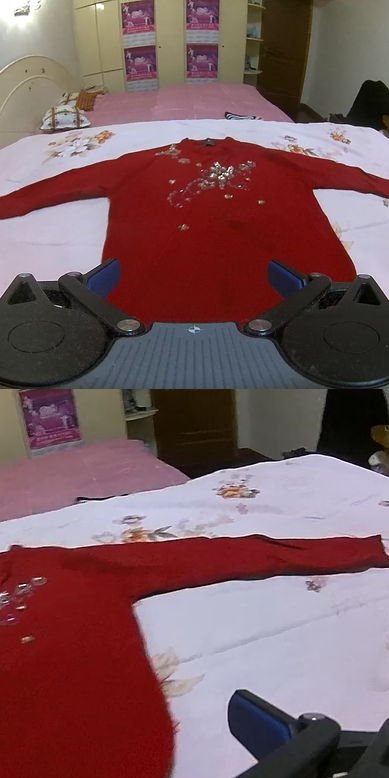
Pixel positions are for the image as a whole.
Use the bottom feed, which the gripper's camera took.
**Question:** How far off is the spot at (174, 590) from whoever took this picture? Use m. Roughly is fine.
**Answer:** 0.47m.

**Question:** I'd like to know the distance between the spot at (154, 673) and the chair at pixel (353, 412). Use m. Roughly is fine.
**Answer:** 2.46m.

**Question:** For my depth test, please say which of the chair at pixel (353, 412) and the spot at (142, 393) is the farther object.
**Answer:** The spot at (142, 393).

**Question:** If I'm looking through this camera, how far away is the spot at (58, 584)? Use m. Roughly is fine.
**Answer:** 0.47m.

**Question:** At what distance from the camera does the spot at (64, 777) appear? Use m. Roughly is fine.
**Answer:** 0.24m.

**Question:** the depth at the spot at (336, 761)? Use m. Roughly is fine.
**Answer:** 0.09m.

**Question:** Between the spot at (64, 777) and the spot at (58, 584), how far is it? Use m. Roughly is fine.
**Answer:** 0.28m.

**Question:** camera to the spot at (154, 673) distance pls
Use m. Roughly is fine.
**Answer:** 0.33m.

